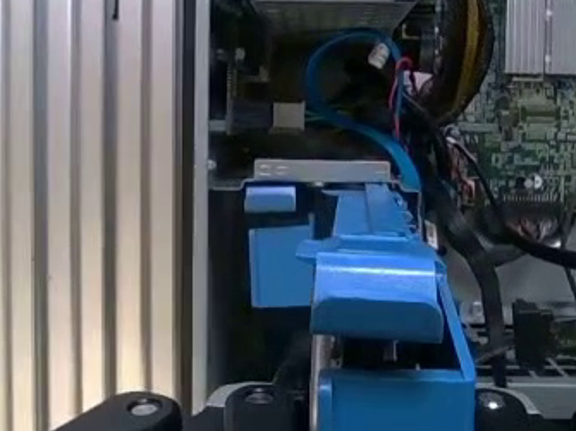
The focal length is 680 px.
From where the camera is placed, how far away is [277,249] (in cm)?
22.3

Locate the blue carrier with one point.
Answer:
[387, 414]

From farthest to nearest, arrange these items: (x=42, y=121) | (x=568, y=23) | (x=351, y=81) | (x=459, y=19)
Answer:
(x=42, y=121) > (x=568, y=23) > (x=351, y=81) > (x=459, y=19)

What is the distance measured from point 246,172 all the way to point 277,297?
4.4 centimetres

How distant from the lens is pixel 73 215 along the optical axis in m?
0.390

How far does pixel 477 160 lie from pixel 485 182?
0.041 ft

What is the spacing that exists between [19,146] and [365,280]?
32.5 centimetres

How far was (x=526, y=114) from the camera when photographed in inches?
13.62

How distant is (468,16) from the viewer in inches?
10.36

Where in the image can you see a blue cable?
(313,81)

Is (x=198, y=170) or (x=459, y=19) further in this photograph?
(x=459, y=19)

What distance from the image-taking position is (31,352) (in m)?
0.401

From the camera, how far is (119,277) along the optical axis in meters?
0.393

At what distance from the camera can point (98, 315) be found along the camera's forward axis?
15.62 inches

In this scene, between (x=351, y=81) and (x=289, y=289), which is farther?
(x=351, y=81)

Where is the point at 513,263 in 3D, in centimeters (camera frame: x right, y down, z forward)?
(12.2, 2.6, 36.9)

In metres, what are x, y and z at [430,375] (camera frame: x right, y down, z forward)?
(0.022, 0.024, 0.106)

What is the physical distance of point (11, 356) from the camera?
0.401 meters

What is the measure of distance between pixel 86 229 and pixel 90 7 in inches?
4.91
